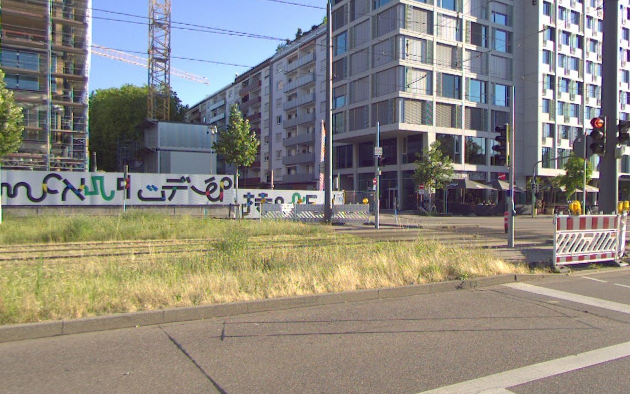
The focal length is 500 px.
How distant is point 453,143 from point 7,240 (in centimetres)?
4730

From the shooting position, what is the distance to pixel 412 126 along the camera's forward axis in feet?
167

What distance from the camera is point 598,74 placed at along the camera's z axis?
11.1 m

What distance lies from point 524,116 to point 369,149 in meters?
44.5

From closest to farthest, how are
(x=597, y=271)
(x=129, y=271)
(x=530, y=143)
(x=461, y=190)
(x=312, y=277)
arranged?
(x=312, y=277), (x=129, y=271), (x=597, y=271), (x=461, y=190), (x=530, y=143)

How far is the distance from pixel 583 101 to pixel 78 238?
64.2 metres

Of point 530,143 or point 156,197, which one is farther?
point 530,143

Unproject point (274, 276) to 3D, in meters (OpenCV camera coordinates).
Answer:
(-0.60, 1.13, 7.41)

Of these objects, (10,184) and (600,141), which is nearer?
(600,141)

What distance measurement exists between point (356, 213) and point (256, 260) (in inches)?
692

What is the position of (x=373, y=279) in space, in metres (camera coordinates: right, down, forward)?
(0.91, 1.22, 7.61)

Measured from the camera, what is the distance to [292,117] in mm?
79363

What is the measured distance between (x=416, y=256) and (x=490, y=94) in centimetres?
5263

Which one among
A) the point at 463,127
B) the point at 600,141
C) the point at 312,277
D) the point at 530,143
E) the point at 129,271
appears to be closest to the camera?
the point at 312,277

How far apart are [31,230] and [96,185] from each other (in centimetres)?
1558

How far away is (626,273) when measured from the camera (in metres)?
8.85

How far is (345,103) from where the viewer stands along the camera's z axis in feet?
190

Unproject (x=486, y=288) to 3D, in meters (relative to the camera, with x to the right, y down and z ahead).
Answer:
(2.69, 1.36, 7.67)

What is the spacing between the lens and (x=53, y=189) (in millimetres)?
31010

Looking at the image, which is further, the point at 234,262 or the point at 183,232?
the point at 183,232

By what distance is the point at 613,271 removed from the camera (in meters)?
9.32

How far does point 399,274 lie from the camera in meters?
7.99

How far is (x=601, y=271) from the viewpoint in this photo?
9250 millimetres
